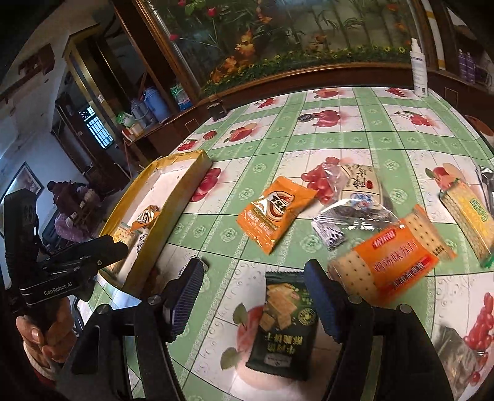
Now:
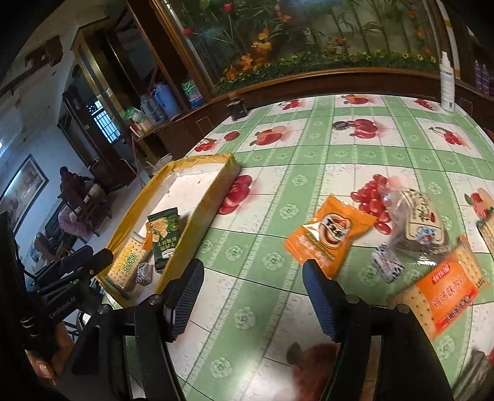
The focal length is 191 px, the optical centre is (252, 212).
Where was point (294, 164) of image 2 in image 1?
[257, 155]
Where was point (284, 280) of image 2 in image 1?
[236, 250]
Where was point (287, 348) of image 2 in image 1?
[234, 308]
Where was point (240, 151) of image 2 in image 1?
[215, 148]
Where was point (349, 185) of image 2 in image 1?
[302, 168]
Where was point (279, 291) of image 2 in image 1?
[231, 259]
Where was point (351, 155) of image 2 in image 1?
[309, 143]
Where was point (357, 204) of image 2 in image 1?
[306, 183]
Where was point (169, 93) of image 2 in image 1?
[159, 97]
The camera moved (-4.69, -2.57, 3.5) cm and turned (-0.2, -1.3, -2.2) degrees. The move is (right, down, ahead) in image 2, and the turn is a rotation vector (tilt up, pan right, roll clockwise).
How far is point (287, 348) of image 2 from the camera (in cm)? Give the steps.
In image 1: (234, 308)
Lens distortion: too large to triangulate
Depth by eye: about 13.0 cm
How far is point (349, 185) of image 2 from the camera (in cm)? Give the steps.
In image 1: (302, 168)
Lens distortion: too large to triangulate
Depth by eye: about 22.2 cm
